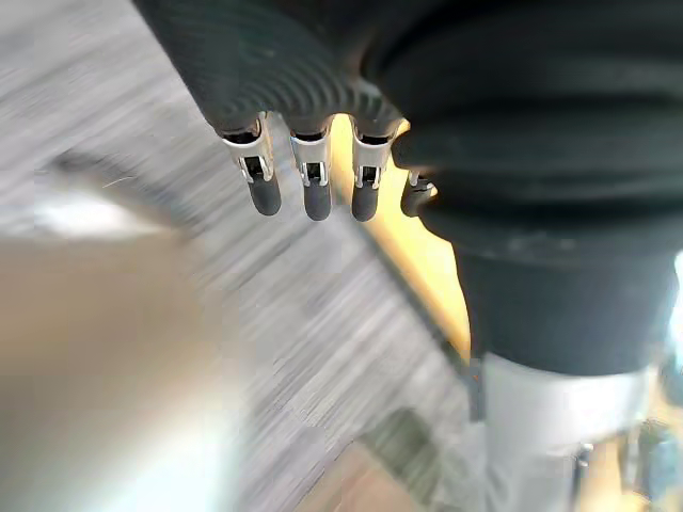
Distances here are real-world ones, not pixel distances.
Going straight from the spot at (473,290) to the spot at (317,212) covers 12.9cm.
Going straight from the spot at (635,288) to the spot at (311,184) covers 13.1cm.
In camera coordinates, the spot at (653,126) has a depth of 4.3cm.
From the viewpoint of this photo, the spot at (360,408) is 57.8cm away.
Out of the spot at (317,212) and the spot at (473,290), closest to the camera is the spot at (473,290).
